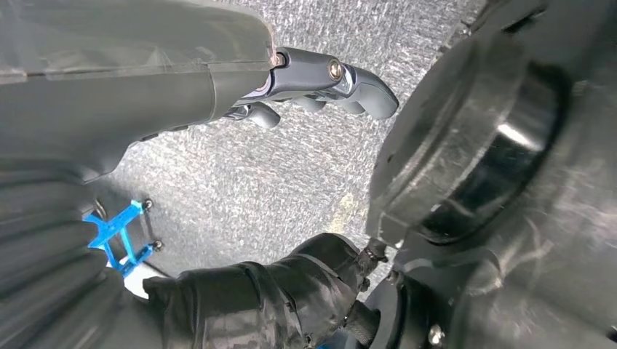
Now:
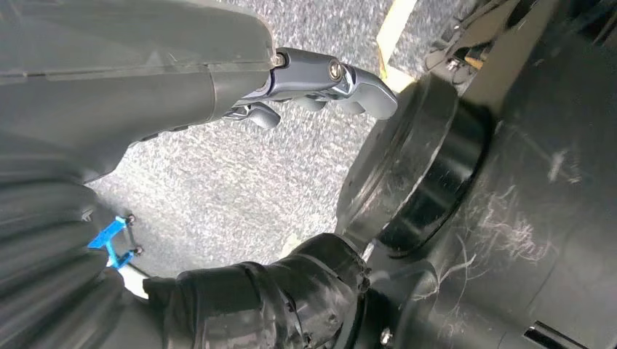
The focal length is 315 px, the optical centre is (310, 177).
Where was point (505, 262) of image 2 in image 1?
[589, 253]
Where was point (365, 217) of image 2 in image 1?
[411, 197]
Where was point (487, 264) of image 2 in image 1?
[566, 254]
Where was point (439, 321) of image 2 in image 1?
[502, 319]
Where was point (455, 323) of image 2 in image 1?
[522, 321]
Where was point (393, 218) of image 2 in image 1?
[445, 199]
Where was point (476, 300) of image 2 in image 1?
[548, 296]
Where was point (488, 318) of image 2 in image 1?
[564, 318]
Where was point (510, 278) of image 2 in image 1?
[594, 270]
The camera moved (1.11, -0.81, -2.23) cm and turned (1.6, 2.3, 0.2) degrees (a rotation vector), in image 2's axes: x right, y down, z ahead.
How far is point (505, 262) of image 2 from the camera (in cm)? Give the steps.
In image 1: (589, 253)
Lens distortion: small
With the camera's turn undone = (589, 253) rotated by (-1.6, -2.3, -0.2) degrees = (569, 259)
Parallax in x = 569 - 505 = 64 px
Pixels from centre = 569 - 310 = 259 px
Depth = (focal length * move right - pixels from centre * move ahead) / parallax = (315 * 1.11 - 259 * (-2.23)) / 64 = (349.65 - (-577.57)) / 64 = 927.22 / 64 = 14.5 cm
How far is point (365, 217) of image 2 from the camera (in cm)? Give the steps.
In image 1: (411, 197)
Lens distortion: small
With the camera's turn undone = (411, 197) rotated by (-1.6, -2.3, -0.2) degrees = (398, 205)
Parallax in x = 398 - 365 = 33 px
Pixels from centre = 398 - 310 = 88 px
Depth = (focal length * move right - pixels from centre * move ahead) / parallax = (315 * 1.11 - 88 * (-2.23)) / 33 = (349.65 - (-196.24)) / 33 = 545.89 / 33 = 16.5 cm
